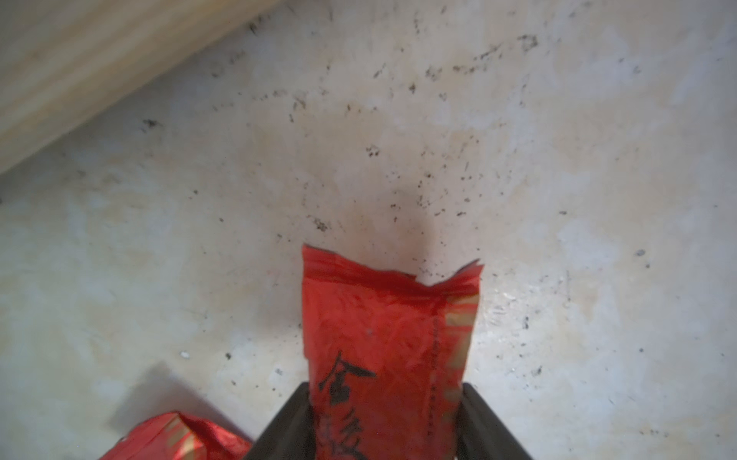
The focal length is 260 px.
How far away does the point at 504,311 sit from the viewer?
104 mm

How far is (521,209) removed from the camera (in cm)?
9.4

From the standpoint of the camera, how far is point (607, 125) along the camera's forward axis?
0.280 feet

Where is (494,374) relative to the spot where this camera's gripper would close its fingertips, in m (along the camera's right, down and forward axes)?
(0.050, 0.003, 0.017)

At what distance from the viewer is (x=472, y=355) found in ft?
0.361

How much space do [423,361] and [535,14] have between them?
0.103 metres

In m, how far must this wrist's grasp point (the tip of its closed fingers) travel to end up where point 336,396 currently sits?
0.027

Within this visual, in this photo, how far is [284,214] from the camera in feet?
0.322

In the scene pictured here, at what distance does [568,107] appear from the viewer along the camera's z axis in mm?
85

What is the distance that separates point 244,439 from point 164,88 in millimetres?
147

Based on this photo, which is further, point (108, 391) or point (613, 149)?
point (108, 391)

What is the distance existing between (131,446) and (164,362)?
3.7cm

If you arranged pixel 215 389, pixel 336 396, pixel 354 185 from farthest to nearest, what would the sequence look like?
1. pixel 215 389
2. pixel 354 185
3. pixel 336 396

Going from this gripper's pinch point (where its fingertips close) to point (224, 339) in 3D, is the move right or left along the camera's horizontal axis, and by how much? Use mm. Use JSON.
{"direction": "left", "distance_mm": 68}

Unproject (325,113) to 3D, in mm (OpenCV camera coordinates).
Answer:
(-18, -42, 88)

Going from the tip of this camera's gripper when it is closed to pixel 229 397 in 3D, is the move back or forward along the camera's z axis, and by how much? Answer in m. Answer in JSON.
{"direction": "forward", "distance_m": 0.027}

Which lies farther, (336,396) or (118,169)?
(118,169)

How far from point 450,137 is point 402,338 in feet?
0.210

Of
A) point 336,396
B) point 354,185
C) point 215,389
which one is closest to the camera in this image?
point 336,396

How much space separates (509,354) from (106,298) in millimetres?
174

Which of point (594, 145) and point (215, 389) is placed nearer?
point (594, 145)

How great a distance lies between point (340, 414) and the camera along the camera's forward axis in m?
0.073

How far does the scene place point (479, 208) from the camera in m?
0.094

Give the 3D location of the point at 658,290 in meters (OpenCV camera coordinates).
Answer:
(0.108, 0.016, 0.099)

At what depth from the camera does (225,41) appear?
0.084m

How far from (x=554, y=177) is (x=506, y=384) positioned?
8.3 cm

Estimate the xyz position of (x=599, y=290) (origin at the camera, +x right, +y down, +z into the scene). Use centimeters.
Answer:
(8.6, 1.7, 10.0)
